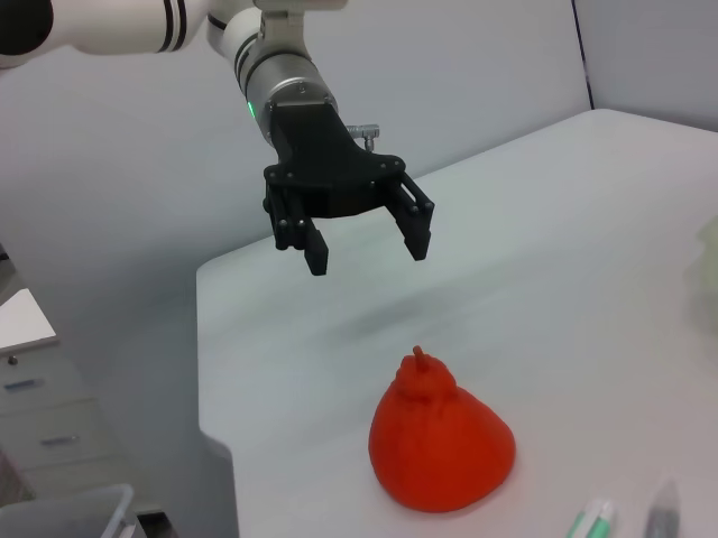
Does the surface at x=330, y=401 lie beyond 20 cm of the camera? yes
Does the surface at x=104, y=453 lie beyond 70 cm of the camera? yes
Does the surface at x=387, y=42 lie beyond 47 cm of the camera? yes
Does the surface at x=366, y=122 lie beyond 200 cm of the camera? no
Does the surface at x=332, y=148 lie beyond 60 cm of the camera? no
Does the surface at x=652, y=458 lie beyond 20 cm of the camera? yes
